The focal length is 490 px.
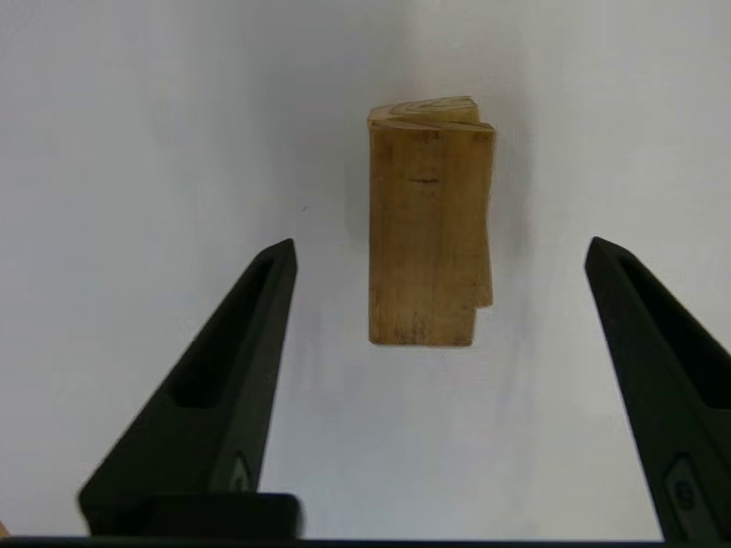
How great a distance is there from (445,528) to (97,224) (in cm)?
23.1

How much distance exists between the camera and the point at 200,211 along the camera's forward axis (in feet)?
0.673

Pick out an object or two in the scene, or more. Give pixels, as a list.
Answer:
- rectangular building blocks [427,228]

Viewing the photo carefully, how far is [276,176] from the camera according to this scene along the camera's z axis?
199 mm

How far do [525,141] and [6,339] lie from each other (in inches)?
9.46

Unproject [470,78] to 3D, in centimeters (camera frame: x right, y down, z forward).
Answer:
(4.0, -7.4, 18.4)

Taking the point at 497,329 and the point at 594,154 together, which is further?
the point at 497,329

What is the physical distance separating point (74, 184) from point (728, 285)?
283mm

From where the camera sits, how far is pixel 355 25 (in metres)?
0.178

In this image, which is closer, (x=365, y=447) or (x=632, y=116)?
(x=632, y=116)

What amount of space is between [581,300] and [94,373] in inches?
8.87

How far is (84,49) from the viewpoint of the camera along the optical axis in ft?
0.604

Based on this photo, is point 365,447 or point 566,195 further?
point 365,447

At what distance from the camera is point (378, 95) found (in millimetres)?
187

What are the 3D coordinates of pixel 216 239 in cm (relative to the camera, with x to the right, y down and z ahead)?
(-6.2, -1.4, 20.9)

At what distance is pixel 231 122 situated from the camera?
192 millimetres

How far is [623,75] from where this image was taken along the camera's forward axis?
182mm

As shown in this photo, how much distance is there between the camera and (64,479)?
25.2cm
